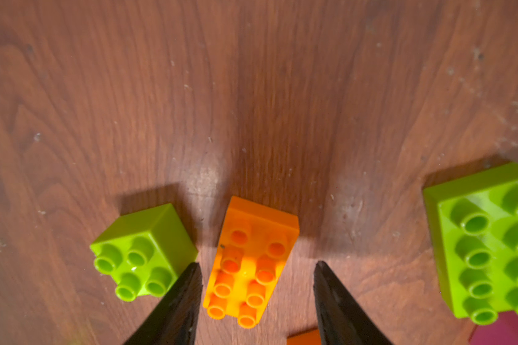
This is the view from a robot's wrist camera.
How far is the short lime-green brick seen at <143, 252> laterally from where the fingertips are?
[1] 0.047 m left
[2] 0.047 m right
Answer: 1
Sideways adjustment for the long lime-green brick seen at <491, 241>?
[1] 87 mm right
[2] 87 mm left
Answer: 1
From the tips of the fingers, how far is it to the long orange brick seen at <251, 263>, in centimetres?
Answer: 0.9 cm.
